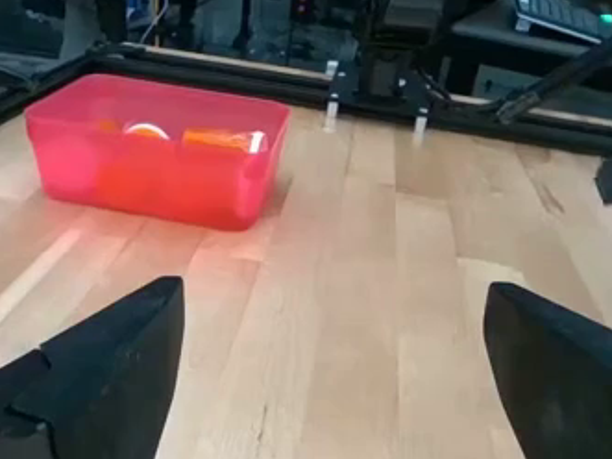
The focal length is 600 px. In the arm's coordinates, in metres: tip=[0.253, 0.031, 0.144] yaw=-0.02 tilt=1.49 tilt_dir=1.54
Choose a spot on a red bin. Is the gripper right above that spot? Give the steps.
Red bin: at (159, 150)
Spot straight below the gripper: below the picture
Gap right in the picture ≈ -0.084 m
Gap up in the picture ≈ 0.300 m
Picture right, in the arm's axes = (cos(yaw), sin(yaw)) = (cos(-0.02), sin(-0.02)) = (1.000, -0.020)
Picture up, in the arm's axes = (-sin(yaw), cos(yaw)) = (0.020, 1.000)
Move = gap right · picture right + gap up · picture up = -0.084 · (1.000, -0.020) + 0.300 · (0.020, 1.000) = (-0.078, 0.302) m
Target = tip + move = (0.253, 0.031) + (-0.078, 0.302) = (0.175, 0.333) m
Distance to move = √((-0.078)² + 0.302²) = 0.312 m
Lined up (within 0.02 m)? 0.312 ≥ 0.02, so no
